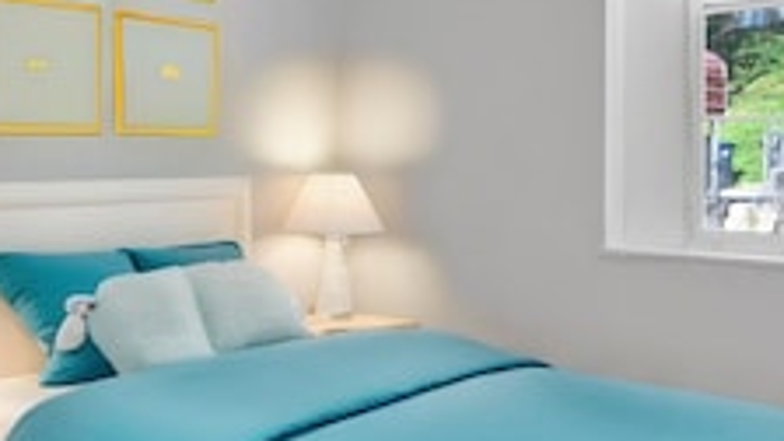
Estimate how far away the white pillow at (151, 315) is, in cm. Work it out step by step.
Edges: (87, 331), (199, 308)
Physical span ≈ 31.4 cm
Span in pixels = √((199 − 87)² + (331 − 308)²) = 114 px
Focal length ≈ 1020 px
Distance = focal length × physical span ÷ span in pixels = 1020 × 31.4 ÷ 114 = 280.9 cm
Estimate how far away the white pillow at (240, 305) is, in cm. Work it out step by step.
Edges: (200, 314), (293, 295)
Physical span ≈ 28.8 cm
Span in pixels = √((293 − 200)² + (314 − 295)²) = 95 px
Distance = focal length × physical span ÷ span in pixels = 1020 × 28.8 ÷ 95 = 309.2 cm
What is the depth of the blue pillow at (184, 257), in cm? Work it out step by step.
Edges: (130, 260), (242, 250)
Physical span ≈ 37.9 cm
Span in pixels = √((242 − 130)² + (260 − 250)²) = 112 px
Distance = focal length × physical span ÷ span in pixels = 1020 × 37.9 ÷ 112 = 345.2 cm
